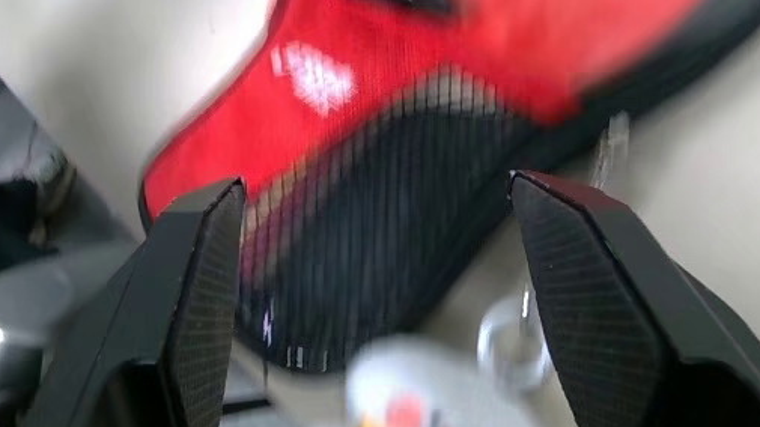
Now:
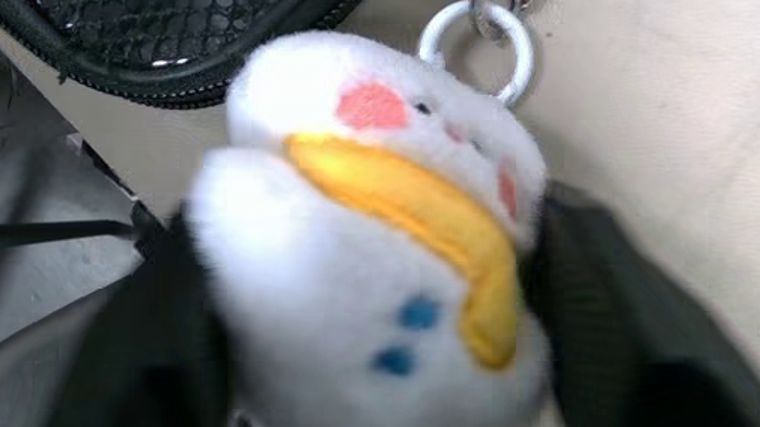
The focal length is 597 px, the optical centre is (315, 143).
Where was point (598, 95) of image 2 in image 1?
hidden
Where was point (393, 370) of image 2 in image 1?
out of view
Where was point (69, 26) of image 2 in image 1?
[266, 334]
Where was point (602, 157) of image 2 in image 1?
hidden
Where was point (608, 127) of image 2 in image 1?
hidden
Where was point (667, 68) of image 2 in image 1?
hidden
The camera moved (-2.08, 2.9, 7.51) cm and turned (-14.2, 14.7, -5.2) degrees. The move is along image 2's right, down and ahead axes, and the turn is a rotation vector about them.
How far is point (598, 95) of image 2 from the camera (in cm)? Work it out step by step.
Match in image 1: hidden, so can't triangulate
Depth by eye ≈ 11.5 cm
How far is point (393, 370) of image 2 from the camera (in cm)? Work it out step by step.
Match in image 1: out of view, so can't triangulate
Depth by eye ≈ 6.7 cm
